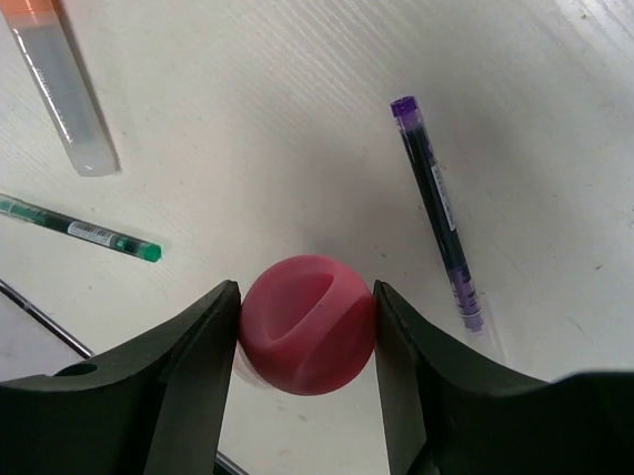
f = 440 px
Could you check if the point at column 529, row 405 is closer to the camera than 0.07m?
[1] Yes [2] No
Answer:
1
Who's farther from the camera here, the purple pen near column 438, row 208 or the point at column 334, row 273?
[1] the point at column 334, row 273 [2] the purple pen near column 438, row 208
Answer:
2
Find which of the point at column 156, row 69 and the point at column 418, row 48 lies farther from the camera.
[1] the point at column 418, row 48 [2] the point at column 156, row 69
Answer:
2
Which is further into the scene, the point at column 46, row 332 or the point at column 345, row 434?
[1] the point at column 46, row 332 [2] the point at column 345, row 434
Answer:
1
What's the range from the camera to the point at column 350, row 317?
[1] 0.221m [2] 0.122m
Answer:
2
What is the direct line distance between the purple pen near column 438, row 208 and the point at column 46, row 332?
[1] 0.154m [2] 0.325m
Answer:
2
In three-dimensional space, how far apart are the point at column 529, row 405 and the point at column 345, row 434?
[1] 0.128m [2] 0.274m [3] 0.587m
Answer:
2
